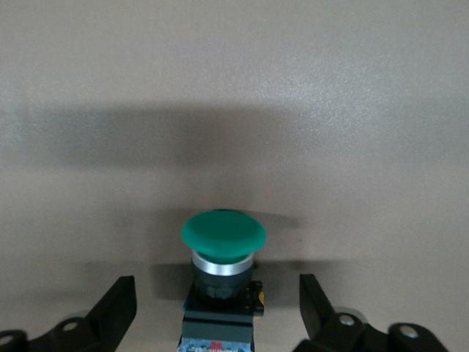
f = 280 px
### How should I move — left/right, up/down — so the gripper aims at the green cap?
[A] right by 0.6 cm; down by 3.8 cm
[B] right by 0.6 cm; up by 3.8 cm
B

